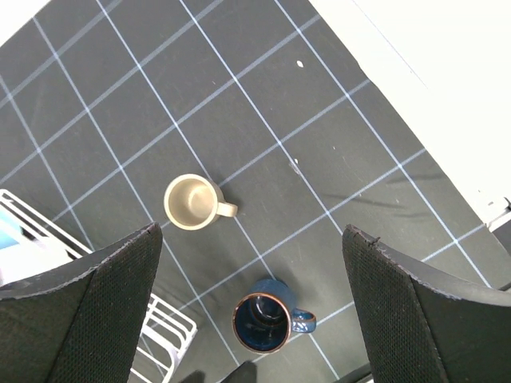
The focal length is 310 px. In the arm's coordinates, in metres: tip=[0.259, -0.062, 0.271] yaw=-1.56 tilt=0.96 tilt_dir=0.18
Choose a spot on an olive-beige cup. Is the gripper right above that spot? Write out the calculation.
Olive-beige cup: at (194, 201)
Spot straight below the gripper: (301, 219)
Gap right in the picture ~ -0.142 m
Gap up in the picture ~ 0.023 m
Picture right, in the arm's axes = (cos(yaw), sin(yaw)) = (cos(-1.56), sin(-1.56)) = (0.011, -1.000)
Picture up, in the arm's axes = (-sin(yaw), cos(yaw)) = (1.000, 0.011)
Move = gap right * picture right + gap up * picture up = -0.142 * (0.011, -1.000) + 0.023 * (1.000, 0.011) = (0.021, 0.142) m
Goal = tip + move = (0.259, -0.062) + (0.021, 0.142) = (0.280, 0.080) m
Length of the move = sqrt(0.021**2 + 0.142**2) = 0.144 m
Lined up (within 0.02 m)? 0.144 >= 0.02, so no
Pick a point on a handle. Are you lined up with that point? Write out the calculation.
Handle: at (304, 319)
Spot straight below the gripper: (301, 219)
Gap right in the picture ~ 0.009 m
Gap up in the picture ~ -0.104 m
Picture right, in the arm's axes = (cos(yaw), sin(yaw)) = (cos(-1.56), sin(-1.56)) = (0.011, -1.000)
Picture up, in the arm's axes = (-sin(yaw), cos(yaw)) = (1.000, 0.011)
Move = gap right * picture right + gap up * picture up = 0.009 * (0.011, -1.000) + (-0.104) * (1.000, 0.011) = (-0.104, -0.010) m
Goal = tip + move = (0.259, -0.062) + (-0.104, -0.010) = (0.155, -0.072) m
Length of the move = sqrt((-0.104)**2 + (-0.010)**2) = 0.104 m
Lined up (within 0.02 m)? 0.104 >= 0.02, so no
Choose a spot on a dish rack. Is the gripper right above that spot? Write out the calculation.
Dish rack: at (169, 330)
Spot straight below the gripper: (301, 219)
Gap right in the picture ~ -0.181 m
Gap up in the picture ~ -0.156 m
Picture right, in the arm's axes = (cos(yaw), sin(yaw)) = (cos(-1.56), sin(-1.56)) = (0.011, -1.000)
Picture up, in the arm's axes = (-sin(yaw), cos(yaw)) = (1.000, 0.011)
Move = gap right * picture right + gap up * picture up = -0.181 * (0.011, -1.000) + (-0.156) * (1.000, 0.011) = (-0.158, 0.179) m
Goal = tip + move = (0.259, -0.062) + (-0.158, 0.179) = (0.101, 0.117) m
Length of the move = sqrt((-0.158)**2 + 0.179**2) = 0.239 m
Lined up (within 0.02 m)? 0.239 >= 0.02, so no
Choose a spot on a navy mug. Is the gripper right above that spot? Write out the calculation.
Navy mug: at (267, 315)
Spot straight below the gripper: (301, 219)
Gap right in the picture ~ -0.042 m
Gap up in the picture ~ -0.121 m
Picture right, in the arm's axes = (cos(yaw), sin(yaw)) = (cos(-1.56), sin(-1.56)) = (0.011, -1.000)
Picture up, in the arm's axes = (-sin(yaw), cos(yaw)) = (1.000, 0.011)
Move = gap right * picture right + gap up * picture up = -0.042 * (0.011, -1.000) + (-0.121) * (1.000, 0.011) = (-0.121, 0.041) m
Goal = tip + move = (0.259, -0.062) + (-0.121, 0.041) = (0.138, -0.021) m
Length of the move = sqrt((-0.121)**2 + 0.041**2) = 0.128 m
Lined up (within 0.02 m)? 0.128 >= 0.02, so no
